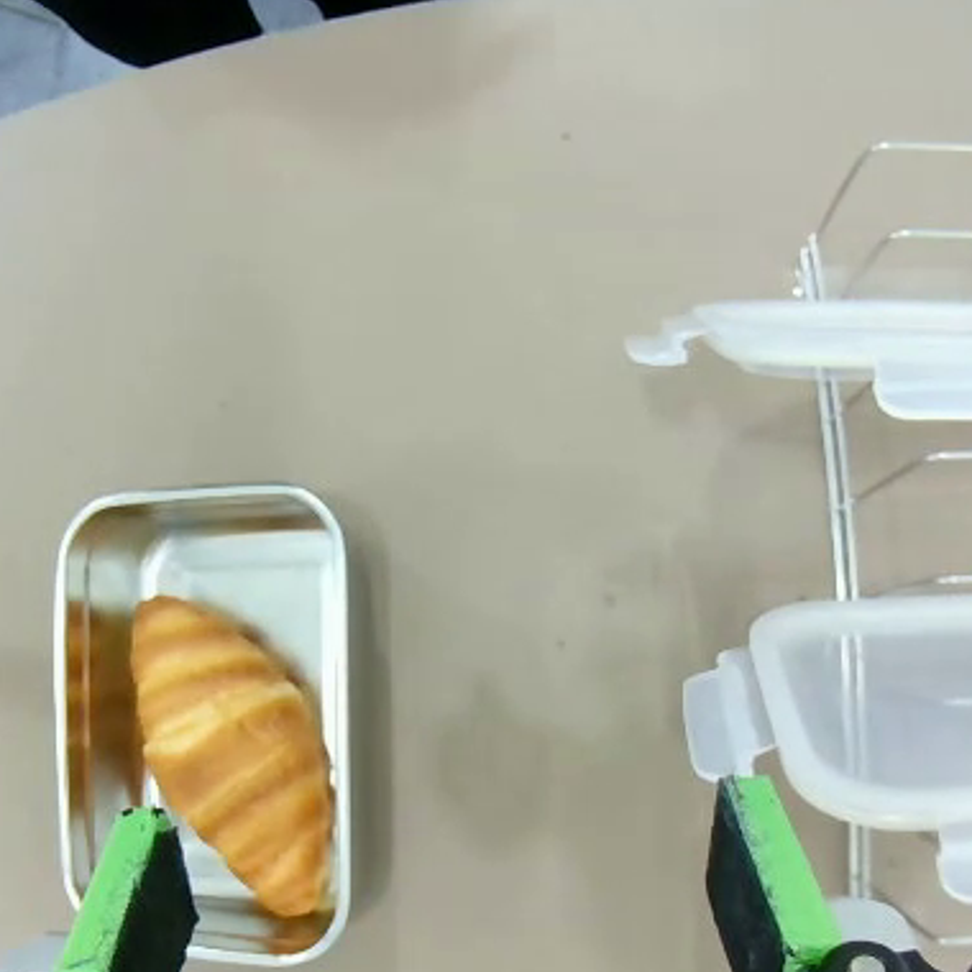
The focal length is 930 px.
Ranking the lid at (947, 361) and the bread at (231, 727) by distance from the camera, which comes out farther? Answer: the bread
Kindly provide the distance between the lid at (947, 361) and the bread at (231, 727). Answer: roughly 11.0 in
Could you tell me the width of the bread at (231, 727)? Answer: roughly 2.8 in
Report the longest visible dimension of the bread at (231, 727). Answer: roughly 4.7 in
